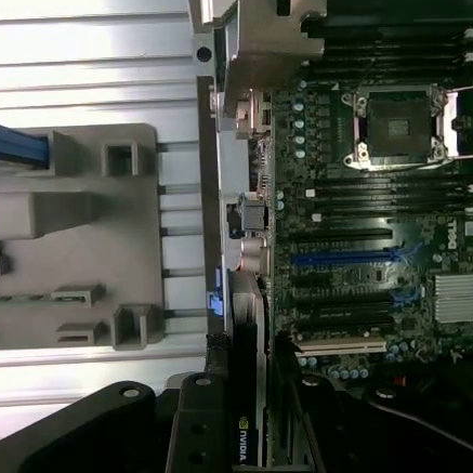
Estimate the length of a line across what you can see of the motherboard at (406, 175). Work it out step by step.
True span ≈ 30.1 cm
Endpoints: (404, 33), (410, 361)
Apparent span = √((410 − 404)² + (361 − 33)²) = 328 px
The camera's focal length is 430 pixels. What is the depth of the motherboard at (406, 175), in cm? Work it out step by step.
Depth = focal length × true span / apparent span = 430 × 30.1 / 328 = 39.5 cm
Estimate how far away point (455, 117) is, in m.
0.37
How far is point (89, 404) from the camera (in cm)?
9.2
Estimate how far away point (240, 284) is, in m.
0.15
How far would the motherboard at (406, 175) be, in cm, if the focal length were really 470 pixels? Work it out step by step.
Depth = focal length × true span / apparent span = 470 × 30.1 / 328 = 43.1 cm
